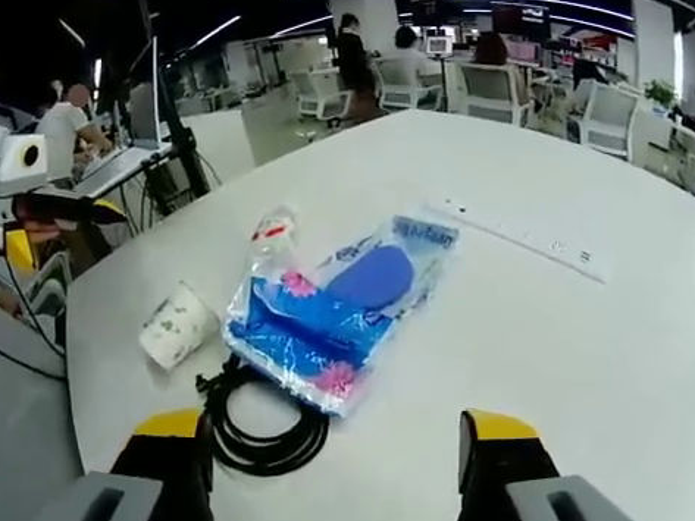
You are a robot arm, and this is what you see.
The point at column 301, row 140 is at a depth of 340 cm.
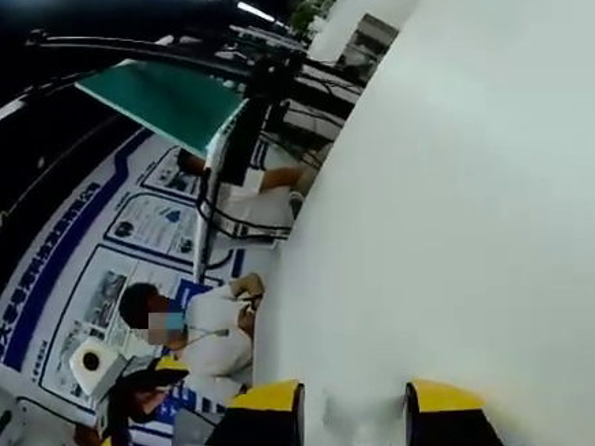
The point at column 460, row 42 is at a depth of 15 cm.
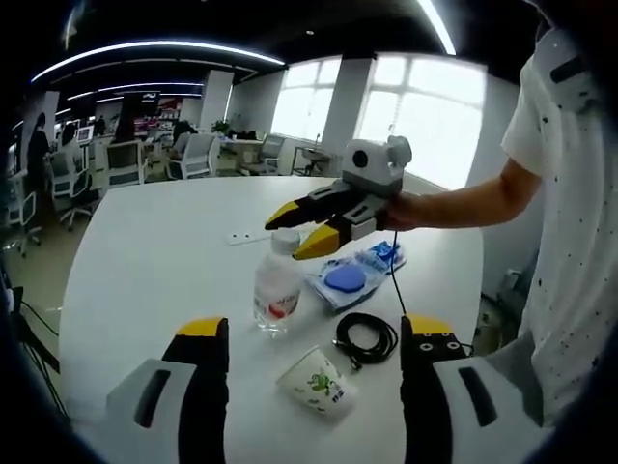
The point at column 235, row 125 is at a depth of 547 cm.
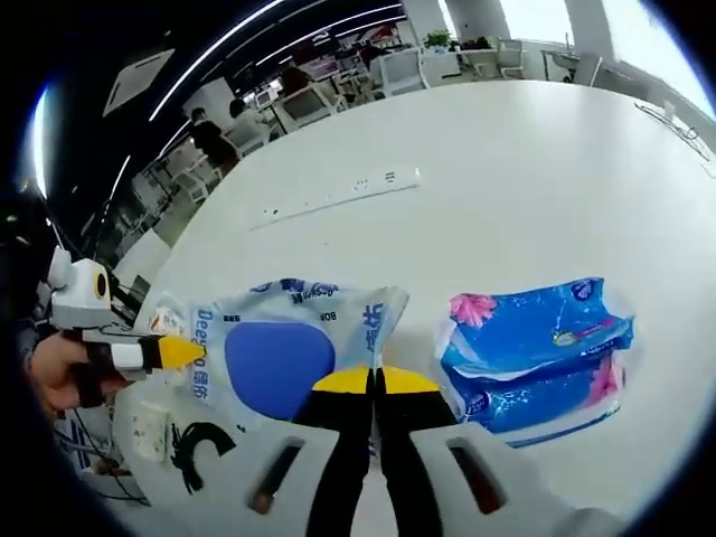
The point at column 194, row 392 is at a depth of 15 cm.
